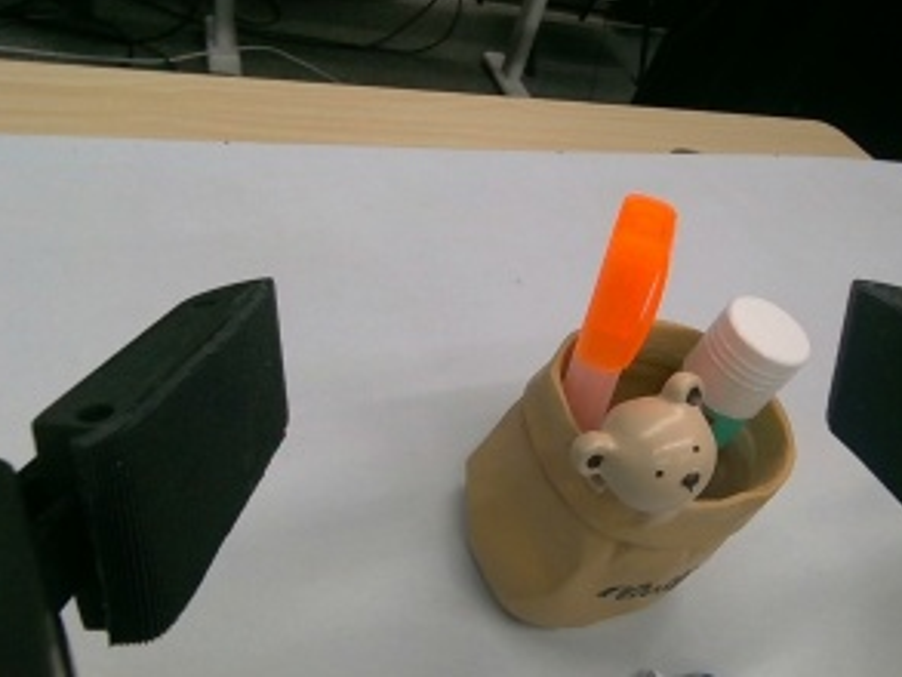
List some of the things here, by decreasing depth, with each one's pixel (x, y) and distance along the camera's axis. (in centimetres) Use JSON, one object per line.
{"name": "beige pen holder", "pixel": [555, 549], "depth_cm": 18.8}
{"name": "orange highlighter", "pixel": [629, 290], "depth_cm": 15.6}

